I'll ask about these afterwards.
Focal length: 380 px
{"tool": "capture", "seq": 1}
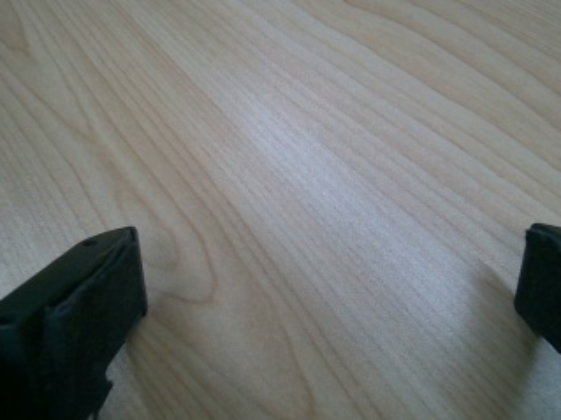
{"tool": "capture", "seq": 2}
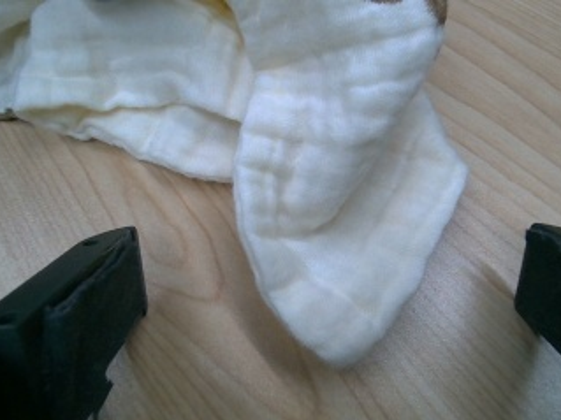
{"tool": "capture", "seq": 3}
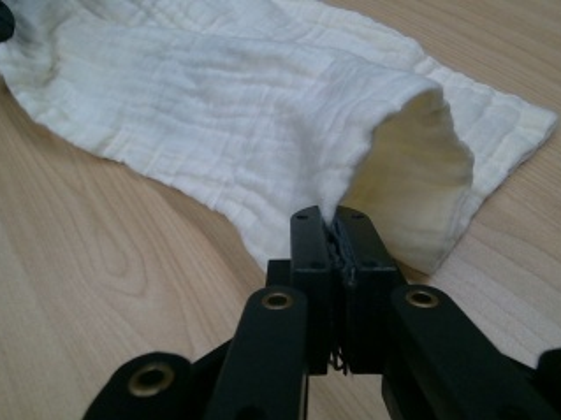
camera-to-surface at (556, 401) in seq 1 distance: 3.3 in
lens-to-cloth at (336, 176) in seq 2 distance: 3.0 in
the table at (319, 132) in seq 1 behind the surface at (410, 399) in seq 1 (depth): 1.4 in
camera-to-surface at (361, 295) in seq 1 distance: 3.8 in
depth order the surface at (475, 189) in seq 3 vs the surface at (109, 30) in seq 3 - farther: the surface at (109, 30) in seq 3
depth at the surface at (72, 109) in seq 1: 5.0 in
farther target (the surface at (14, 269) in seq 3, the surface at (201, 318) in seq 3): the surface at (14, 269) in seq 3
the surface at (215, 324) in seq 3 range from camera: 5.9 in
